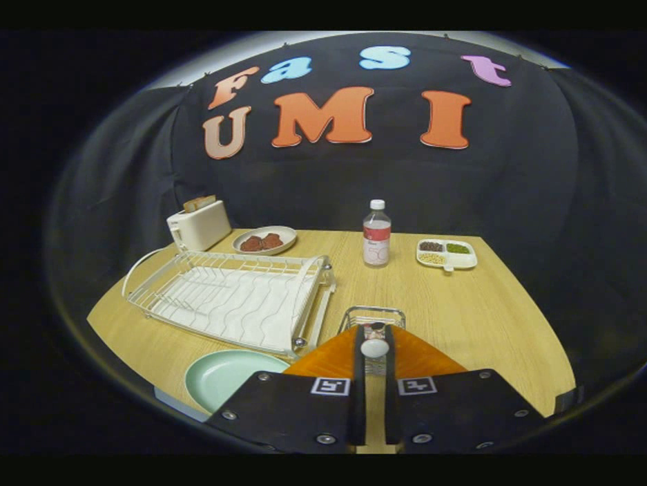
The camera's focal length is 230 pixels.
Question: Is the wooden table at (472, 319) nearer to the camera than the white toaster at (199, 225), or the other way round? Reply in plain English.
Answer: When the white toaster at (199, 225) and the wooden table at (472, 319) are compared by distance to the camera, the closer is the wooden table.

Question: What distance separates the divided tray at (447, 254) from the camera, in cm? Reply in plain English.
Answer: The estimated depth of the divided tray at (447, 254) from the camera is 52.2 cm.

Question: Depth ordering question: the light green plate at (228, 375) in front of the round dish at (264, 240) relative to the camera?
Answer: Yes

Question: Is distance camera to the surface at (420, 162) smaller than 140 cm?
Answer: Yes

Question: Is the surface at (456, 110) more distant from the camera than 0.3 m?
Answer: Yes

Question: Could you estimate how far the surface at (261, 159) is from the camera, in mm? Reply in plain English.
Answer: The distance between the lens and the surface at (261, 159) is 728 mm.

